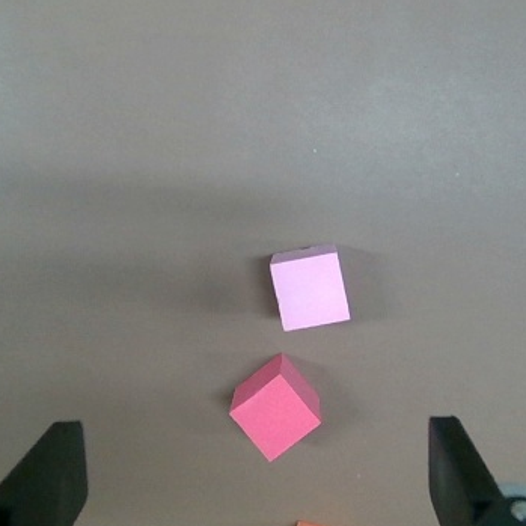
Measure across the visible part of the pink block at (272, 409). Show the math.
Real size ≈ 7.0 cm
Edge pixels: (245, 432), (306, 383)
Apparent size = √((306 - 245)² + (432 - 383)²) = 78 px
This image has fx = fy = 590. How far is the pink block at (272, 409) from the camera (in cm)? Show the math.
Depth = focal length × real size / apparent size = 590 × 7.0 / 78 = 52.9 cm
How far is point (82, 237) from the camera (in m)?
0.565
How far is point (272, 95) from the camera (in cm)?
54.6
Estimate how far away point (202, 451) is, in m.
0.584
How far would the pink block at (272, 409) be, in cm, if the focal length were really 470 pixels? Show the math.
Depth = focal length × real size / apparent size = 470 × 7.0 / 78 = 42.2 cm
